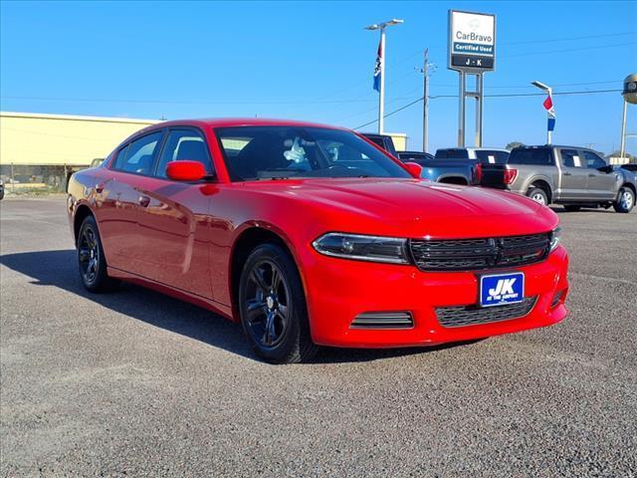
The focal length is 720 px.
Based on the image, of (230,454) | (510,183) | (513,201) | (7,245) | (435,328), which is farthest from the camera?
(510,183)

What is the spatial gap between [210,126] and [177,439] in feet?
9.01

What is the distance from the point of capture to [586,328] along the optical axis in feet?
16.6

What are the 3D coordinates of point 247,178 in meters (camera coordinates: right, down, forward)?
(-0.49, -0.42, 5.00)

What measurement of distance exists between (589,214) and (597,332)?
13.6 meters

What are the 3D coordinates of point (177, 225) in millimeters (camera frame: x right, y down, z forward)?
(-1011, -96, 5203)

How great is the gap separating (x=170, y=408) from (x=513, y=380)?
1.83 meters

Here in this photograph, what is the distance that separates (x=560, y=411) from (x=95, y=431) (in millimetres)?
2226

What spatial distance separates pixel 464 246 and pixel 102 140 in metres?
54.3

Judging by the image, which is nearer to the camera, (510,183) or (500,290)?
(500,290)

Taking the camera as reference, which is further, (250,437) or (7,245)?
(7,245)

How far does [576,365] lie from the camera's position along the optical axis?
13.7ft

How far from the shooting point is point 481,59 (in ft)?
136

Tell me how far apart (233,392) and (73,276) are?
183 inches

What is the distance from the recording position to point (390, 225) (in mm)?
3914

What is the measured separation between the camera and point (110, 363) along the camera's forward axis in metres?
4.55

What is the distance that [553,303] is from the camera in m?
4.43

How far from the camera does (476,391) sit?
377 centimetres

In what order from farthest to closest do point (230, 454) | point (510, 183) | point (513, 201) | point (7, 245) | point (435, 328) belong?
1. point (510, 183)
2. point (7, 245)
3. point (513, 201)
4. point (435, 328)
5. point (230, 454)

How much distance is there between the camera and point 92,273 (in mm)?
6828

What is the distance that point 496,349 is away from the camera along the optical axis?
15.0 ft

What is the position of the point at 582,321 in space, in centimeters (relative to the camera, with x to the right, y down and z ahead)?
(193, 60, 529)

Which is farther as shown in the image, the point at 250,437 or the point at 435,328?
the point at 435,328
